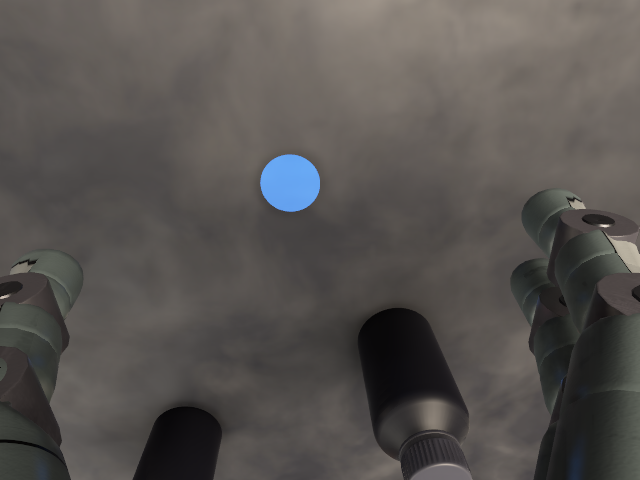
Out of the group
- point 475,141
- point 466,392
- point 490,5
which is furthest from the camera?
point 466,392

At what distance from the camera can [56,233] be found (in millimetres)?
196

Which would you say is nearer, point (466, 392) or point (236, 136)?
point (236, 136)

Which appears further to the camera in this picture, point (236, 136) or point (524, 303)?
point (236, 136)

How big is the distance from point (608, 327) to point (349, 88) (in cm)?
13.5

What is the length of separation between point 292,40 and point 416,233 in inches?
3.97

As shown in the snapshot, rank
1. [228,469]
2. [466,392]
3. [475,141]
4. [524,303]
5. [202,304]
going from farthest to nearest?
[228,469], [466,392], [202,304], [475,141], [524,303]

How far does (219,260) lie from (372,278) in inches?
2.98

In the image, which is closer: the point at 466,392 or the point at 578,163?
the point at 578,163

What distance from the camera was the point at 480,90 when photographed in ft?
0.575

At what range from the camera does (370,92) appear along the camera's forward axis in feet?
0.571

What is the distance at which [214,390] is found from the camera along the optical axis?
0.240 meters

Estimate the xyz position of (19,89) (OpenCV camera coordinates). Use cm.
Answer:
(-11.9, -6.0, 16.9)

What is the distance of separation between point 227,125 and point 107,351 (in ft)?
0.456

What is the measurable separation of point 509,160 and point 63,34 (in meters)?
0.188

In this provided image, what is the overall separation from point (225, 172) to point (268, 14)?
0.065 meters

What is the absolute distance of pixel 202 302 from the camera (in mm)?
215

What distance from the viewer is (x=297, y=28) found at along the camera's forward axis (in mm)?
163

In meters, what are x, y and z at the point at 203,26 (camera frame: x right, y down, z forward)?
(-0.044, -0.081, 0.161)

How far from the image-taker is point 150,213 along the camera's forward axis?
0.193m

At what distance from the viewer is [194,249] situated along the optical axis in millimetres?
202

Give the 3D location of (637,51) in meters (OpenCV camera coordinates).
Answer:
(0.128, -0.076, 0.171)

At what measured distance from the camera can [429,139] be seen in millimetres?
183
